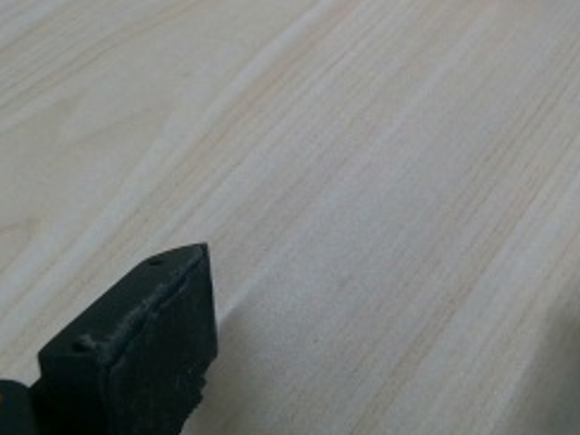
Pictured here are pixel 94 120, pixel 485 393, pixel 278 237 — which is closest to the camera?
pixel 485 393

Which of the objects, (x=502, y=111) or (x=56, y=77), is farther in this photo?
(x=56, y=77)

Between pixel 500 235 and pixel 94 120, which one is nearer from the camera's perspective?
pixel 500 235

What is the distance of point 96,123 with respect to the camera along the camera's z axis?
5.55 inches

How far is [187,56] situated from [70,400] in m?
0.109

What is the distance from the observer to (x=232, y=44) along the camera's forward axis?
151mm

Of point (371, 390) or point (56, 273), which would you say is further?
point (56, 273)

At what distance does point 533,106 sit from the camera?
0.126 metres

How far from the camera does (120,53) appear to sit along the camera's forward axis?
0.504 ft

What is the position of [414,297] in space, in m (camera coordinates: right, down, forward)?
(0.026, 0.017, 0.105)

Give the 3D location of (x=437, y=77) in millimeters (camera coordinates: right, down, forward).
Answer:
(39, -37, 135)

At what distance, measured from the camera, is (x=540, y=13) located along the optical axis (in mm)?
144

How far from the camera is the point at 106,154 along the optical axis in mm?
135

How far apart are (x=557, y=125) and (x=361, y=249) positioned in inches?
2.37

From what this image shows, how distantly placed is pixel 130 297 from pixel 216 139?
0.068 meters

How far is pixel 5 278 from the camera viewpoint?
0.397 ft

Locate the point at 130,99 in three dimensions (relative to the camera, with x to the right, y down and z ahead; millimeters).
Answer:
(-40, -30, 144)

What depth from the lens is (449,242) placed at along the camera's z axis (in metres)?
0.110

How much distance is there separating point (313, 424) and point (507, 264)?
5.2 cm

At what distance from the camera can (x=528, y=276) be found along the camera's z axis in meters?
0.104

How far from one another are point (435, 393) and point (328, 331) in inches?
0.96

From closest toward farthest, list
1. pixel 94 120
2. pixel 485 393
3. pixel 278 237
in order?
pixel 485 393 → pixel 278 237 → pixel 94 120

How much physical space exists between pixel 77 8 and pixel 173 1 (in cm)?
2.8
